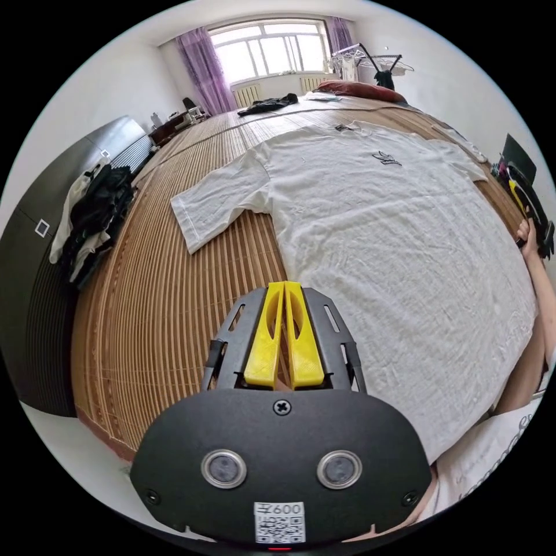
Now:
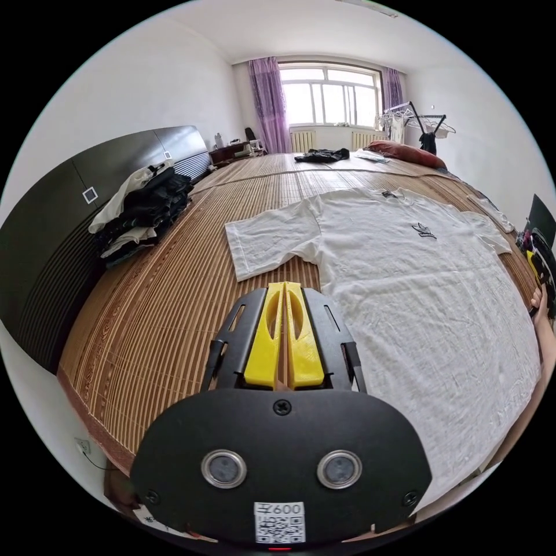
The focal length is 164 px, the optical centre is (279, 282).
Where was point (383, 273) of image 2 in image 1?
[344, 206]
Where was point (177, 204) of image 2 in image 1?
[122, 198]
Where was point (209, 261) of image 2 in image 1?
[161, 243]
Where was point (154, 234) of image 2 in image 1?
[108, 237]
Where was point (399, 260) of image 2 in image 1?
[362, 190]
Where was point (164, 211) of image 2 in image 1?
[109, 209]
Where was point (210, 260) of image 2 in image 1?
[162, 241]
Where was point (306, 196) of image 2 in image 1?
[251, 146]
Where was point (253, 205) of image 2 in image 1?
[197, 171]
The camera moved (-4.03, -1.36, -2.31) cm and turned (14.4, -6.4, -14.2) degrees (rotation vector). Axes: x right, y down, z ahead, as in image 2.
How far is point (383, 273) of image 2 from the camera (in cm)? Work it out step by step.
Match in image 1: (344, 206)
Lens distortion: too large to triangulate
Depth ≈ 29.0 cm
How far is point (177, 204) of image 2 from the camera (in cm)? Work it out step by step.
Match in image 1: (122, 198)
Lens distortion: too large to triangulate
Depth ≈ 60.7 cm
